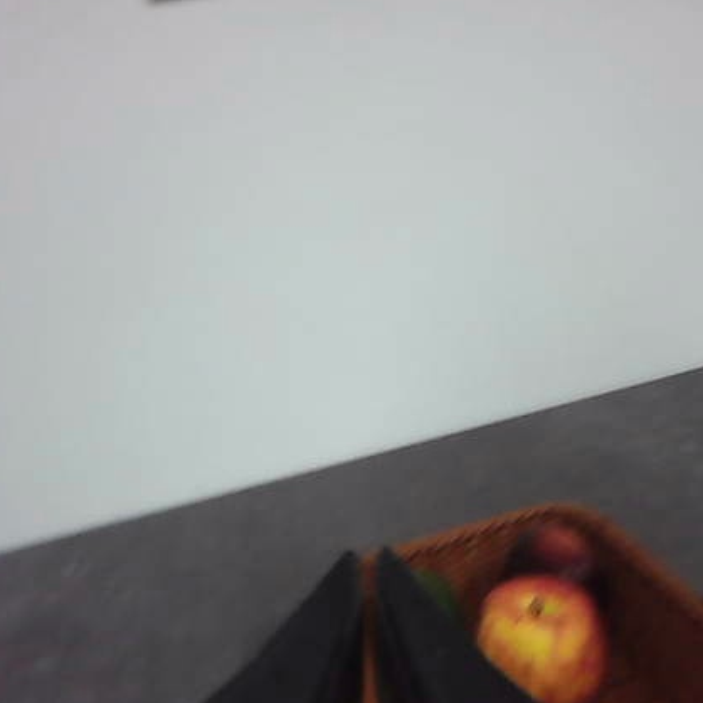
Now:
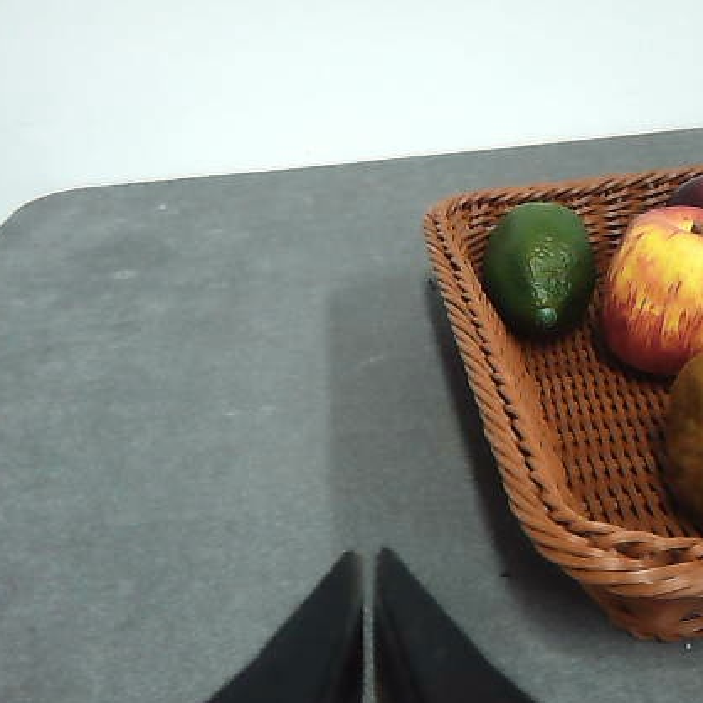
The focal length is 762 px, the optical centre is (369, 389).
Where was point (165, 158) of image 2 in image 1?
[69, 515]
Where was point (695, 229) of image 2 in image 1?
[533, 606]
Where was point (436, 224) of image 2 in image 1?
hidden
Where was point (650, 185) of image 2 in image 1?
[496, 531]
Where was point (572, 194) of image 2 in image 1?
[439, 547]
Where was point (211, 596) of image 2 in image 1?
out of view
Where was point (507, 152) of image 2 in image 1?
[378, 458]
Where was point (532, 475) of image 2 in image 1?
out of view
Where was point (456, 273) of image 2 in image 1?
hidden
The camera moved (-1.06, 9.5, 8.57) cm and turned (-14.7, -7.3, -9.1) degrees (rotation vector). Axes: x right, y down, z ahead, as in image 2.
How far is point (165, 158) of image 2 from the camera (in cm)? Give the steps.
Match in image 1: (69, 515)
Lens distortion: small
With the camera's turn undone = (69, 515) rotated by (14.7, 7.3, 9.1) degrees = (177, 278)
Disparity in y = 278 − 158 = 120 px
Pixels from centre = 278 − 389 = -111 px
Depth = (focal length × move down − pixels from centre × move ahead) ÷ disparity = (762 × 9.5 − (-111) × 8.57) ÷ 120 = (7239 − (-951.27)) ÷ 120 = 8190.27 ÷ 120 = 68.3 cm
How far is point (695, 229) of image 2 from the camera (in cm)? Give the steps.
Match in image 1: (533, 606)
Lens distortion: small
With the camera's turn undone = (533, 606) rotated by (14.7, 7.3, 9.1) degrees = (607, 439)
Disparity in y = 439 − 229 = 210 px
Pixels from centre = 439 − 389 = 50 px
Depth = (focal length × move down − pixels from centre × move ahead) ÷ disparity = (762 × 9.5 − 50 × 8.57) ÷ 210 = (7239 − 428.5) ÷ 210 = 6810.5 ÷ 210 = 32.4 cm
